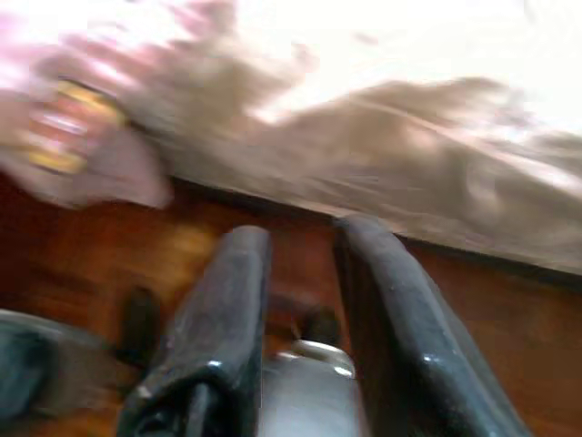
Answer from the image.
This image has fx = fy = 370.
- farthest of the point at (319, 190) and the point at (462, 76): The point at (319, 190)
